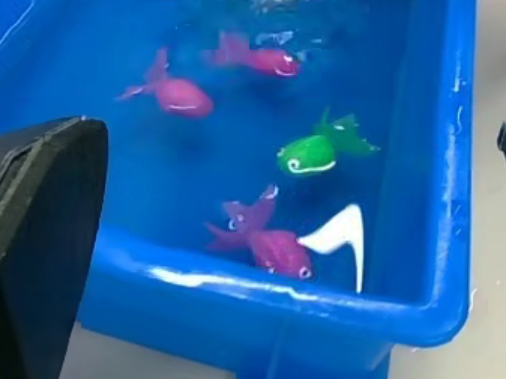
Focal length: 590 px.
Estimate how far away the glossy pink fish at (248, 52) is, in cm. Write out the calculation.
Real size ≈ 3.5 cm
Edge pixels: (218, 47), (297, 62)
Size in pixels = √((297 − 218)² + (62 − 47)²) = 80 px
Distance from the camera = focal length × real size / size in pixels = 590 × 3.5 / 80 = 25.8 cm
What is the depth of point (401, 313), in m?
0.135
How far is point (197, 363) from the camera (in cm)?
18.8
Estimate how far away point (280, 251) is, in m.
0.195
